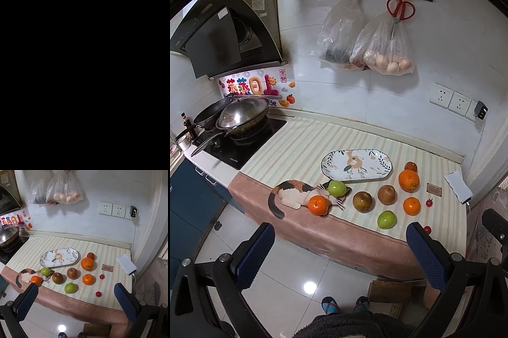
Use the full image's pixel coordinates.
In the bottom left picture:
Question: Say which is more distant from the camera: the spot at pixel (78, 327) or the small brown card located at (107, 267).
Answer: The spot at pixel (78, 327).

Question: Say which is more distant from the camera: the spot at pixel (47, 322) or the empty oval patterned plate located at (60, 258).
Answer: The spot at pixel (47, 322).

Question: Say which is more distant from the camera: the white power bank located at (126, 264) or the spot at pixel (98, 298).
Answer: The white power bank located at (126, 264).

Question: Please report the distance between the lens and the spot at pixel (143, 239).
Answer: Looks like 19.1 in.

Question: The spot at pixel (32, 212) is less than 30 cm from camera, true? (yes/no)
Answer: no

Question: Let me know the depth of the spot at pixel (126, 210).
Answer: 19.4 in or so.

